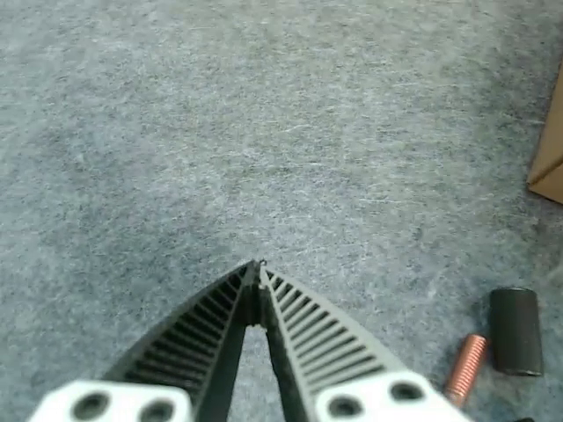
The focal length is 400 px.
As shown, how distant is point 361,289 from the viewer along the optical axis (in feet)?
0.605

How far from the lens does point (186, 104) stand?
23.3 centimetres

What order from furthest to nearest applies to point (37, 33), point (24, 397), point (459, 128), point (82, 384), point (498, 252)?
point (37, 33), point (459, 128), point (498, 252), point (24, 397), point (82, 384)

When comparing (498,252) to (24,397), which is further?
(498,252)

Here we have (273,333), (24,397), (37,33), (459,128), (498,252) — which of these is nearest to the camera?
(273,333)

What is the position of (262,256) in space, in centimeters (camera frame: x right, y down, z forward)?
(-0.9, 2.2, 19.2)

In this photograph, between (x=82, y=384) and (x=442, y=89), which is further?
(x=442, y=89)

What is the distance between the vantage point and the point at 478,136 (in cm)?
21.9

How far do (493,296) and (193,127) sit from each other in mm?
174

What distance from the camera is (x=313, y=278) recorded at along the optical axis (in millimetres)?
187

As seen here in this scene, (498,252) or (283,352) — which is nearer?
(283,352)

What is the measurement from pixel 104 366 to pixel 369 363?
0.441 ft

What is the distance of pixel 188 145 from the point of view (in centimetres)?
22.1

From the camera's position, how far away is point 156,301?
18.4cm

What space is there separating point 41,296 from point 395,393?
0.173 meters

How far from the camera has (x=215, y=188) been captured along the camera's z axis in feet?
0.685

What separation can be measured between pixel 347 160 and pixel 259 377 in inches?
4.60

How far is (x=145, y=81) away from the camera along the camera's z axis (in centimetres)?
24.1

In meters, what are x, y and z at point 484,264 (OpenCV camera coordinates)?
(0.096, 0.025, 0.189)

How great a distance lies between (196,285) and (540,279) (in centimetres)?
16.0

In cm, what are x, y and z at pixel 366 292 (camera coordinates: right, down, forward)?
(3.9, 3.8, 18.4)

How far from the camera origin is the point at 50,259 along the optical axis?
0.636ft

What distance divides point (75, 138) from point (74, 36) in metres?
0.082
